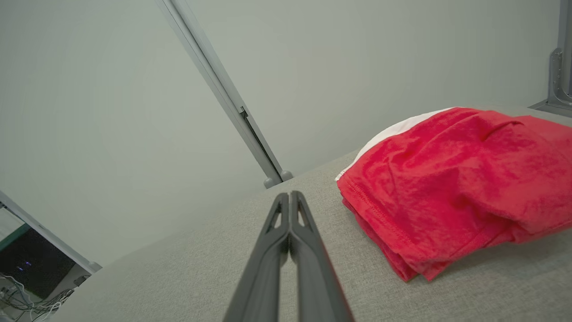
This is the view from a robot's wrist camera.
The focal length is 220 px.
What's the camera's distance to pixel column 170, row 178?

~805 mm.

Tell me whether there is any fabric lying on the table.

Yes, there is.

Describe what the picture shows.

A grey gripper points across a grey surface toward a pale wall panel, with a folded piece of red cloth with a white edge lying to the right and some cables visible at the lower left.

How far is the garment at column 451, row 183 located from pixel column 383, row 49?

~587 mm.

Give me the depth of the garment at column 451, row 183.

~182 mm.

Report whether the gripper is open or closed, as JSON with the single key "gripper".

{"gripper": "closed"}

